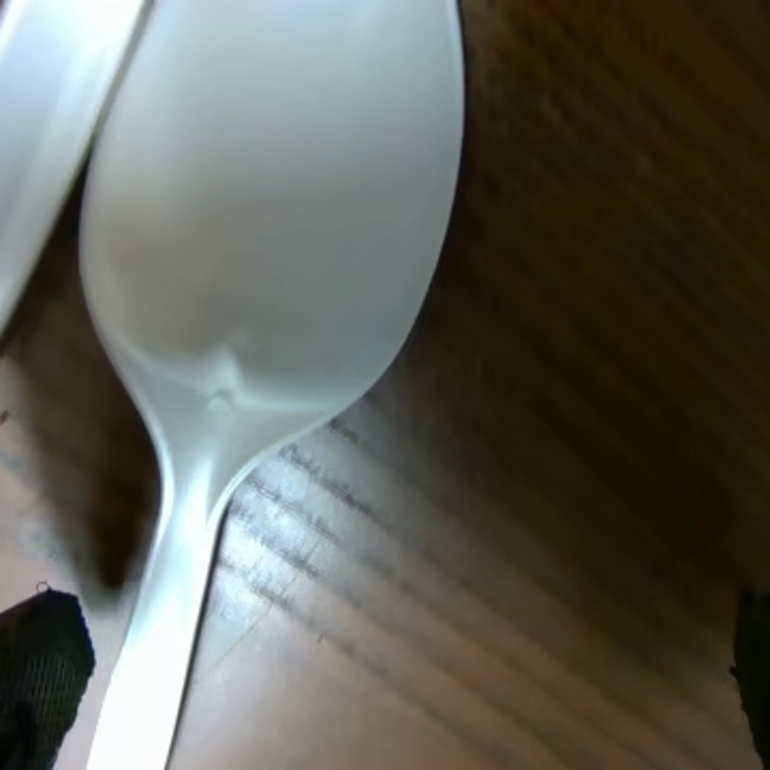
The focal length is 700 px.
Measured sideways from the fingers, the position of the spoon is 12 mm left.
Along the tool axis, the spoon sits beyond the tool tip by 6 mm.
